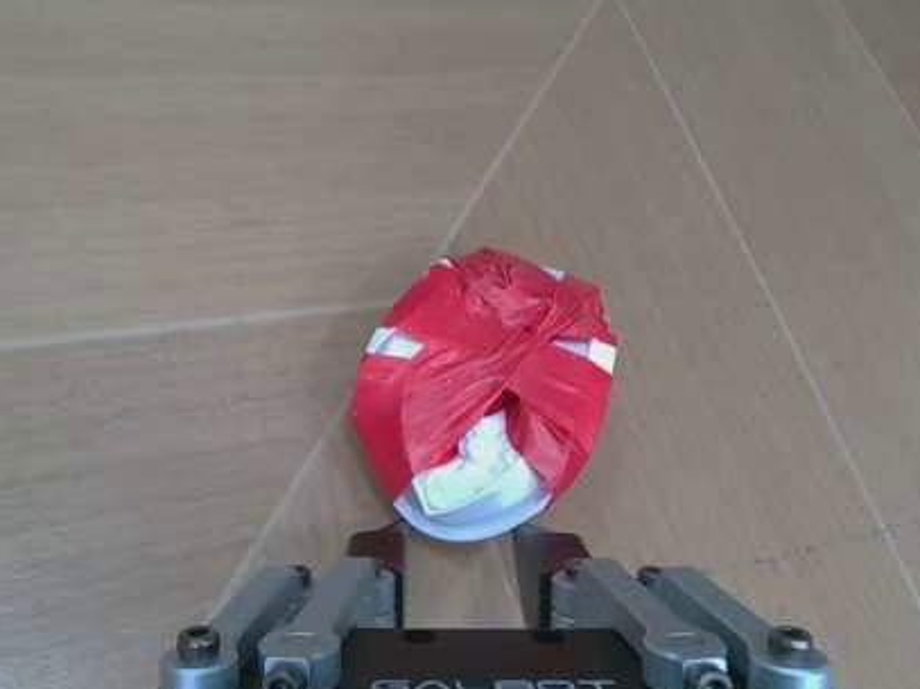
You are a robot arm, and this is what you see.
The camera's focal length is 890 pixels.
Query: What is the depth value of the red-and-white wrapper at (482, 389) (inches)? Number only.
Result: 8.5
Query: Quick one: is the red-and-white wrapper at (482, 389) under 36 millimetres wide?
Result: nope
